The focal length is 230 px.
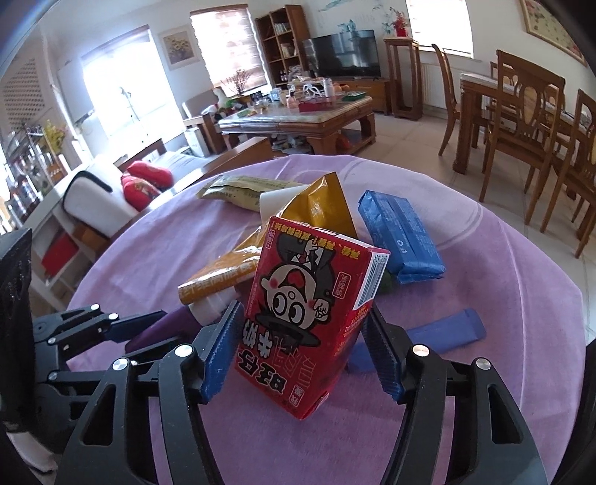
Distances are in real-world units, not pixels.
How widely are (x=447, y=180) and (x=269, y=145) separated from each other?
1.317 metres

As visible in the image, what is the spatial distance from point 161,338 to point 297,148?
197.2 centimetres

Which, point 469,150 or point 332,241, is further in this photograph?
point 469,150

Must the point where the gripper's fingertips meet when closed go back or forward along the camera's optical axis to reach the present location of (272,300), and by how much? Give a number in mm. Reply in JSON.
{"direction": "back", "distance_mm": 30}

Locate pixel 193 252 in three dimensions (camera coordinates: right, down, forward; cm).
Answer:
(-11.0, 0.2, 22.4)

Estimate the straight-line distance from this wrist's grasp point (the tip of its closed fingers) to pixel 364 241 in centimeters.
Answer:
8.6

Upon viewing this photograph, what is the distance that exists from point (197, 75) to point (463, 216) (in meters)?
3.892

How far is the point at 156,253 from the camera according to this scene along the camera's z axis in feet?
0.800

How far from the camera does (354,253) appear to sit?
8.3 centimetres

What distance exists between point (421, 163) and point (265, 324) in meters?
1.938

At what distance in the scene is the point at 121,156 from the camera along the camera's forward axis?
2260 mm

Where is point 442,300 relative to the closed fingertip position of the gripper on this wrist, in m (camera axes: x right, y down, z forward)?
(0.097, -0.003, 0.003)

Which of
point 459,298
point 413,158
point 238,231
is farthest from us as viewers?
point 413,158

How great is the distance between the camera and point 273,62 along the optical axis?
10.108 feet

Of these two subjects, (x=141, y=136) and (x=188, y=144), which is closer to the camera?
(x=141, y=136)

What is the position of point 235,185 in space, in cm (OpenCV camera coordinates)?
(-7.2, -7.6, 25.3)

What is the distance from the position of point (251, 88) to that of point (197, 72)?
3.366 ft

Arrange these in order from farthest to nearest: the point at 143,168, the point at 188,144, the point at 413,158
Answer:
1. the point at 188,144
2. the point at 413,158
3. the point at 143,168

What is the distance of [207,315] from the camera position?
12.6 cm

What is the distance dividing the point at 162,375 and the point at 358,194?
0.215m

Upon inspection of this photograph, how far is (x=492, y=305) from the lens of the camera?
0.114 m

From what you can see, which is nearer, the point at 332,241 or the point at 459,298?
the point at 332,241

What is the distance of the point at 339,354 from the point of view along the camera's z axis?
88 mm

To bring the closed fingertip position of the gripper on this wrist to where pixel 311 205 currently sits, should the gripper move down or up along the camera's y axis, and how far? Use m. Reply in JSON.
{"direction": "up", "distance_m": 0.068}

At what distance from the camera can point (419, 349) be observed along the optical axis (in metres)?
0.071

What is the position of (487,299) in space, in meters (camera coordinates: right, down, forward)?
(0.132, 0.034, 0.119)

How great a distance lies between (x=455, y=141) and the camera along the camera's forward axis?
5.704ft
